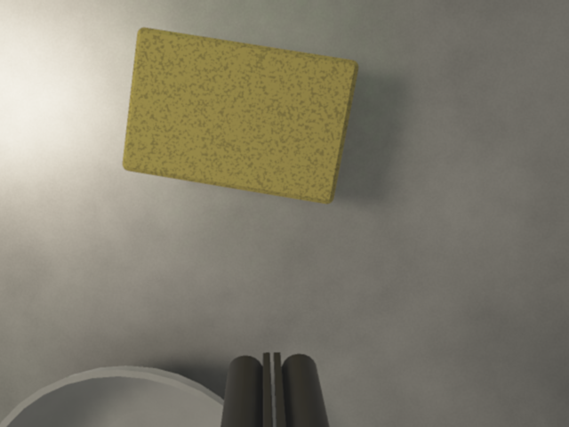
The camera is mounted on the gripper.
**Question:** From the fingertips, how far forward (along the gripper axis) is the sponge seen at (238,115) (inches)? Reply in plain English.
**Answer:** 3.2 in more.

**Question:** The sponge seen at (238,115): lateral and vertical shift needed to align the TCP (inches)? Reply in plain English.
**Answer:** It needs 0.5 in to the left and 2.9 in up.

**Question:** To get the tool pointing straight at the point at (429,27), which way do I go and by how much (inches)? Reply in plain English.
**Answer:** I'd say 2.9 in to the right and 4.4 in up.

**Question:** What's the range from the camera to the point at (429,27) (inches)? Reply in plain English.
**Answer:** Maybe 8.7 in.

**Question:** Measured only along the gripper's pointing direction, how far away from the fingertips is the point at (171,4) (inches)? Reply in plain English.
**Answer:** Something like 4.7 in.

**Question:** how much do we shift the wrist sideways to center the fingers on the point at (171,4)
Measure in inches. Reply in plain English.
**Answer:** 1.8 in to the left, roughly.

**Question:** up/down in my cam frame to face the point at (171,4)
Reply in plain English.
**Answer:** Up from the camera's view.

